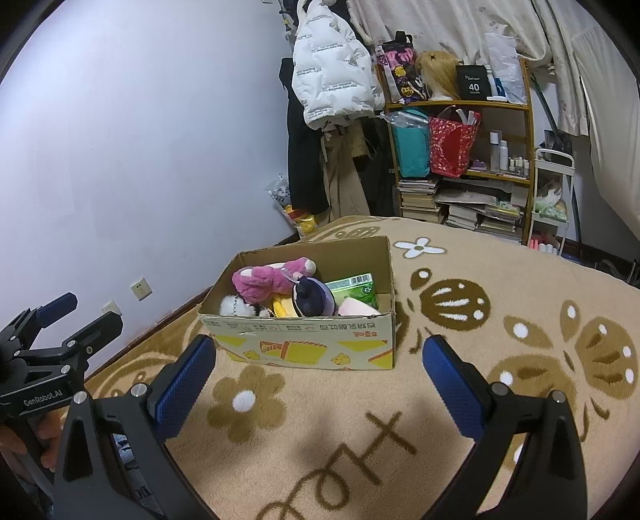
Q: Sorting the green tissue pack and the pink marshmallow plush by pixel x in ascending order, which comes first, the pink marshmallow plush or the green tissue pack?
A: The pink marshmallow plush
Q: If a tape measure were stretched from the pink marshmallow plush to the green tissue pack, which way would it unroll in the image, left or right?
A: Right
